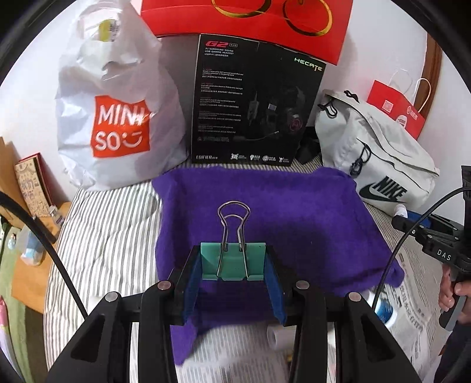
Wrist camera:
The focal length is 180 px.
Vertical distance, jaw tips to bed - 3 inches.
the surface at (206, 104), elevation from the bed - 5 inches.
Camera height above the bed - 8 inches.
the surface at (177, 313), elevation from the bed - 5 inches.
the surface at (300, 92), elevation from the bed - 6 inches.
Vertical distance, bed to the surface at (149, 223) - 0 inches.
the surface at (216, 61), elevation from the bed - 7 inches.
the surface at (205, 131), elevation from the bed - 3 inches.
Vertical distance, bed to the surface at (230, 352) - 0 inches.
